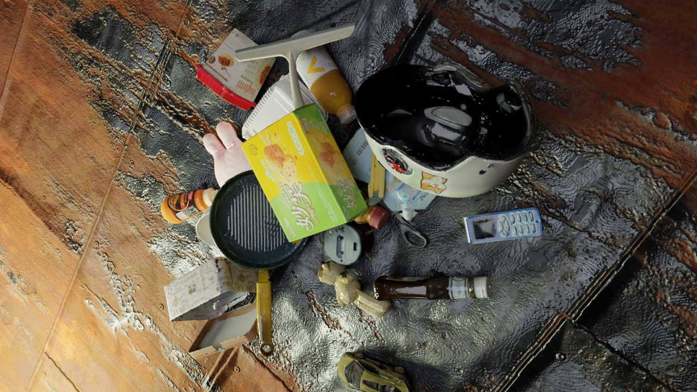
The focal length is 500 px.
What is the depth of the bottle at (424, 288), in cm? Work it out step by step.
Opposite edges: (373, 288), (488, 286)
Actual size ≈ 20.2 cm
Size in pixels = √((488 − 373)² + (288 − 286)²) = 115 px
Distance = focal length × actual size ÷ size in pixels = 500 × 20.2 ÷ 115 = 87.8 cm
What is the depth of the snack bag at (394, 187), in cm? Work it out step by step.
Opposite edges: (349, 140), (425, 209)
Actual size ≈ 18.5 cm
Size in pixels = √((425 − 349)² + (209 − 140)²) = 103 px
Distance = focal length × actual size ÷ size in pixels = 500 × 18.5 ÷ 103 = 89.8 cm
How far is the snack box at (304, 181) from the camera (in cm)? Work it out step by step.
Opposite edges: (279, 119), (334, 227)
Actual size ≈ 21.6 cm
Size in pixels = √((334 − 279)² + (227 − 119)²) = 121 px
Distance = focal length × actual size ÷ size in pixels = 500 × 21.6 ÷ 121 = 89.3 cm
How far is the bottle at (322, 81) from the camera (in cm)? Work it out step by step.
Opposite edges: (305, 50), (351, 122)
Actual size ≈ 15.9 cm
Size in pixels = √((351 − 305)² + (122 − 50)²) = 85 px
Distance = focal length × actual size ÷ size in pixels = 500 × 15.9 ÷ 85 = 93.5 cm
